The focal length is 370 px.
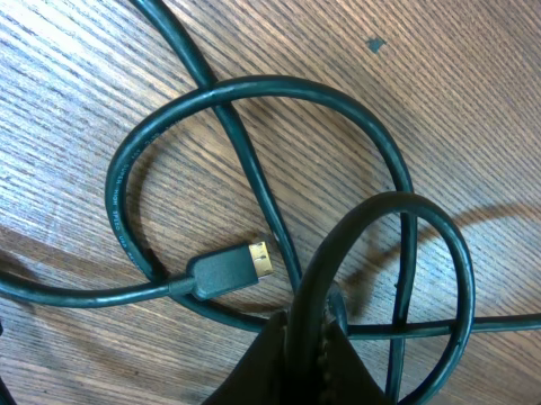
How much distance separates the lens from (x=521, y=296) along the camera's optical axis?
0.166m

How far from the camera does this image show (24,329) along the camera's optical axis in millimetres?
130

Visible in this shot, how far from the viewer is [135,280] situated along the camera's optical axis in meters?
0.131

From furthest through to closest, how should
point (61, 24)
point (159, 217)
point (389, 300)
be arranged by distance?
1. point (389, 300)
2. point (159, 217)
3. point (61, 24)

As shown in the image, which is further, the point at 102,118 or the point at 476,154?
the point at 476,154

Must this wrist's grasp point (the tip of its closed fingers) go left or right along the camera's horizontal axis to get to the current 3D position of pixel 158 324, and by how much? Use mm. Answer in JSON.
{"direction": "left", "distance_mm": 50}

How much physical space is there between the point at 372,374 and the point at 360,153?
0.347 ft

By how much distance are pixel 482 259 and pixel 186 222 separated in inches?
5.01

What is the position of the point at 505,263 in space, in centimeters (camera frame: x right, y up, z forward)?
(10.8, -2.8, 15.8)

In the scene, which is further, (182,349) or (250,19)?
(182,349)

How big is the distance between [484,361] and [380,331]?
0.250 feet

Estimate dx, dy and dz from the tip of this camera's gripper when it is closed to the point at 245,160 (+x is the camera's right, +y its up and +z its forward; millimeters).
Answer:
(-17, 48, 25)

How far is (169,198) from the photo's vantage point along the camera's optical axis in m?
0.123

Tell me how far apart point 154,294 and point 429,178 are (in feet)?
0.354

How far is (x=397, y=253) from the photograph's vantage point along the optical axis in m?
0.146

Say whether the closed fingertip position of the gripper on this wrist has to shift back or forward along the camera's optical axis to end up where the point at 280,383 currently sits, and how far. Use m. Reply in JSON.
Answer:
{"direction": "back", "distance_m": 0.021}

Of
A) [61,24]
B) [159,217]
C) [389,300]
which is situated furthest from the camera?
[389,300]

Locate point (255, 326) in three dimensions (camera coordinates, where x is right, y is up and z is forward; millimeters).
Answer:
(-6, -48, 141)

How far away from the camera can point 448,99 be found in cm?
12.7

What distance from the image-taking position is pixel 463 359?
17.4 cm

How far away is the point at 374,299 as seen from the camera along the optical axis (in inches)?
5.96

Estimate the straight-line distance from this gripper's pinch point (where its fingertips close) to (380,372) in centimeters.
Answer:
9.5

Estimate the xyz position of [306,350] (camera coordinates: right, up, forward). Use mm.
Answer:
(7, -31, 75)

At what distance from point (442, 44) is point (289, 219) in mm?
81

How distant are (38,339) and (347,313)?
0.113 metres

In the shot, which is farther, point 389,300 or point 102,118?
point 389,300

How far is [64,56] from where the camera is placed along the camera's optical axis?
10.6cm
